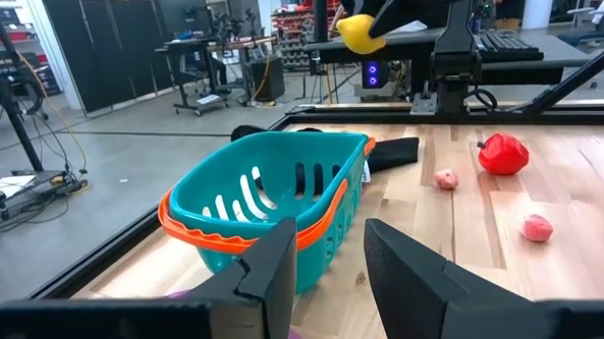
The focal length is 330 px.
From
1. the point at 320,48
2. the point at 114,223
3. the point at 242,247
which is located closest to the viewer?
the point at 242,247

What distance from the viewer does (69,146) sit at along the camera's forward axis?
381.4 cm

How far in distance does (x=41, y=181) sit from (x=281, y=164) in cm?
323.7

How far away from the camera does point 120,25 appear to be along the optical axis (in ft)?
16.186

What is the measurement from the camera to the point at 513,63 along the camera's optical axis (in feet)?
3.072

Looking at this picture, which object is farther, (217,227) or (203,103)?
(203,103)

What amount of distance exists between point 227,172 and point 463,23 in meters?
0.512

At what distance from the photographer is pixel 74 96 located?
187.48 inches

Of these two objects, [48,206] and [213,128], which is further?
[213,128]

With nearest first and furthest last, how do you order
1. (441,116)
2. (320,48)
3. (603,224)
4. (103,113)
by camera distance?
1. (603,224)
2. (441,116)
3. (320,48)
4. (103,113)

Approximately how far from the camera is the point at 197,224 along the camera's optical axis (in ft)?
0.812

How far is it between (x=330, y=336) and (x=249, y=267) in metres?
0.221

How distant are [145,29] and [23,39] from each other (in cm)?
157.5

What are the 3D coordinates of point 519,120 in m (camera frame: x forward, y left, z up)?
(0.665, -0.441, 0.099)

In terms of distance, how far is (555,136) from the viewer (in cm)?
57.0

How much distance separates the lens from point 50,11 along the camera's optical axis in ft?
14.016

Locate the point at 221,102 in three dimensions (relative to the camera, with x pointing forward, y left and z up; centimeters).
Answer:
(490.1, 119.5, 99.6)

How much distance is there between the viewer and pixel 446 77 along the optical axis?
0.666 m

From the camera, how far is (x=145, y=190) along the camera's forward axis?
269.1cm

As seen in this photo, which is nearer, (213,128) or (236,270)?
(236,270)

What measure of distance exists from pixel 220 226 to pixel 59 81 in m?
5.800

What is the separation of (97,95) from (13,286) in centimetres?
382.2

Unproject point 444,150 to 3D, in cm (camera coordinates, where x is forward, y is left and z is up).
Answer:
(56.8, -24.5, 3.3)
